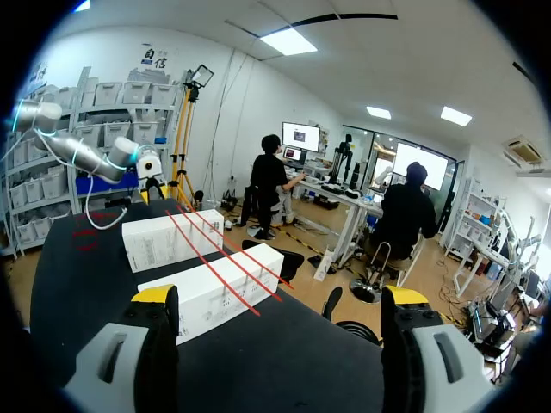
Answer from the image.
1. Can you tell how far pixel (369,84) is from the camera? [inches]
93.9 in
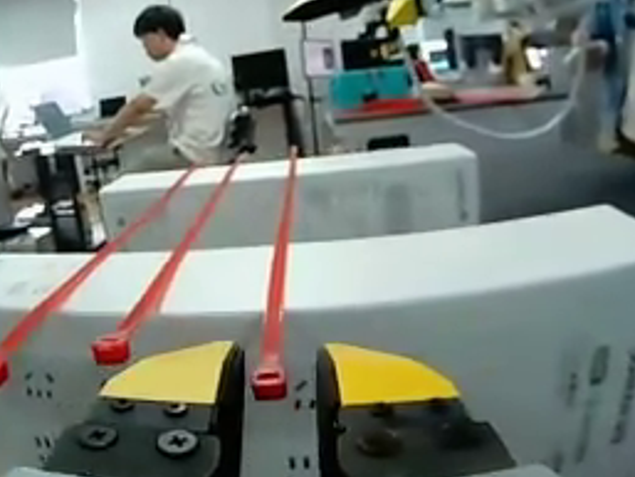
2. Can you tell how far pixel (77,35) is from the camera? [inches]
191.3 in
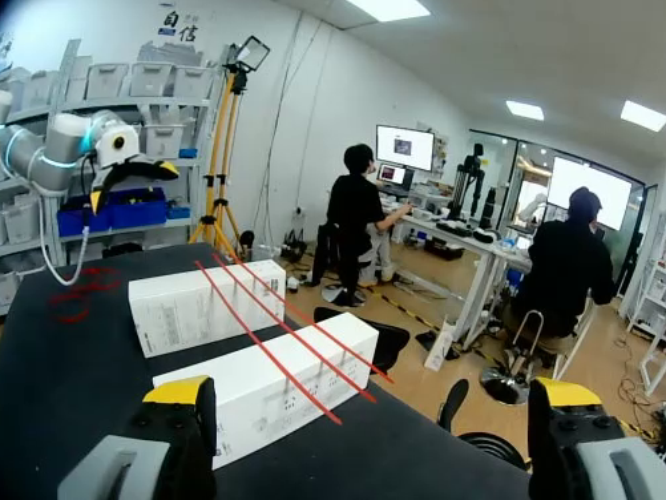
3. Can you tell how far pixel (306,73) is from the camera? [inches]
100.1 in
